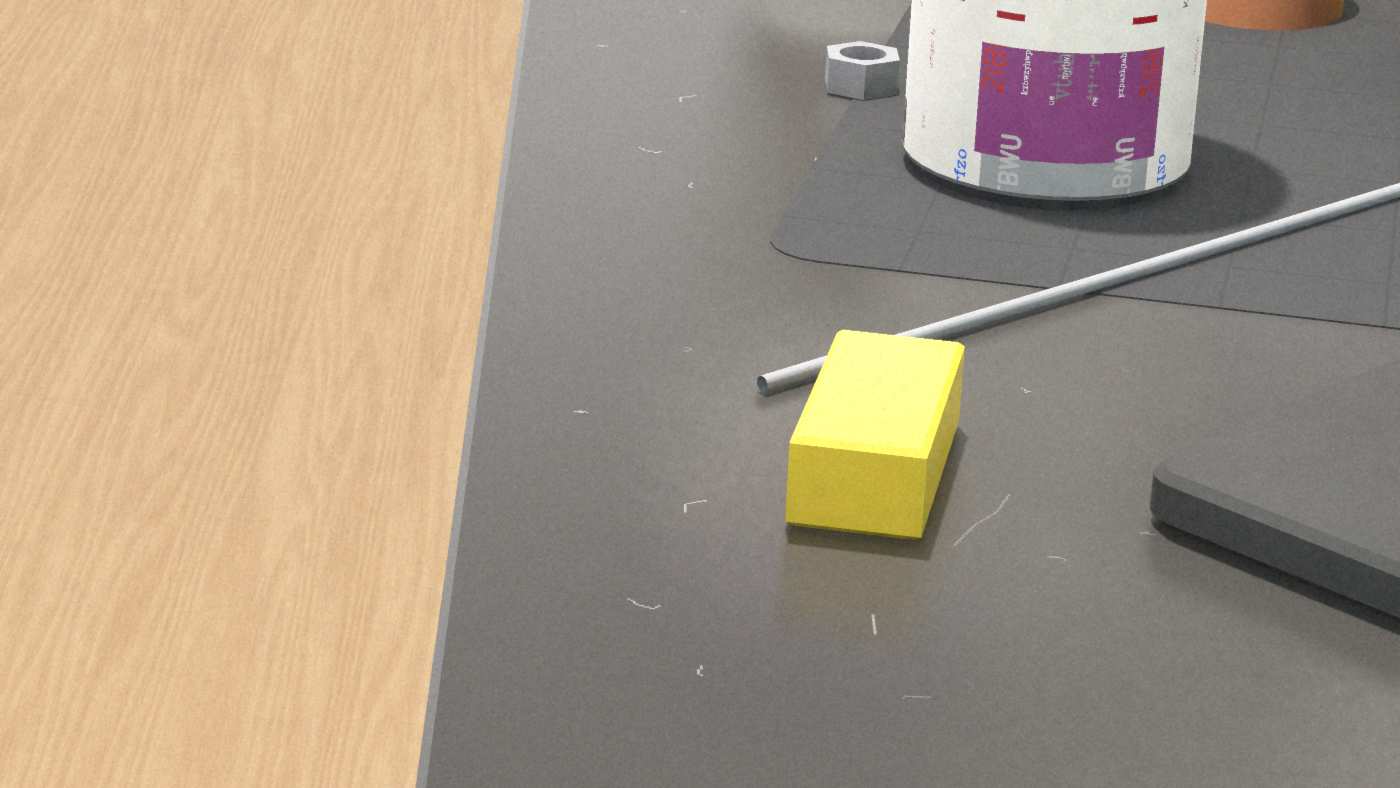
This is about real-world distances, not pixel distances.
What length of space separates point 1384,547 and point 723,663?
5.11 inches

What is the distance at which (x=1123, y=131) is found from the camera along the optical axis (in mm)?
834

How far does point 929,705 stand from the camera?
1.967 feet

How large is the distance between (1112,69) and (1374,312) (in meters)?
0.09

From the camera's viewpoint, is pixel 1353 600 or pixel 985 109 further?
pixel 985 109

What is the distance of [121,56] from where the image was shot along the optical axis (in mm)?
3679

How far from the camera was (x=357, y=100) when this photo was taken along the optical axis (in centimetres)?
357.0

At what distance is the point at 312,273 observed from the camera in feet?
10.16

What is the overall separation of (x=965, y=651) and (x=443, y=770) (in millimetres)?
105

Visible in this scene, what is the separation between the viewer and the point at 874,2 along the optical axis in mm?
1008

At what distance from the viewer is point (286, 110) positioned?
3530mm

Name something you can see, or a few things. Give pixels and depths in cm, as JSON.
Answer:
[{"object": "block", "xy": [875, 435], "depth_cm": 66.0}]

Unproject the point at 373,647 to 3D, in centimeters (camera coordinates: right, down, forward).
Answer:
(-23.4, 18.2, 241.9)

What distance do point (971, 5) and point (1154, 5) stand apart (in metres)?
0.04

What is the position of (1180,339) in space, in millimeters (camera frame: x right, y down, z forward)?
(109, -12, 767)

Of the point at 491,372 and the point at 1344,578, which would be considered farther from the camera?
the point at 491,372

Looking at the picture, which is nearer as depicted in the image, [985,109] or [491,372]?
[491,372]

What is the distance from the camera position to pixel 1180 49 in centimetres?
83.6
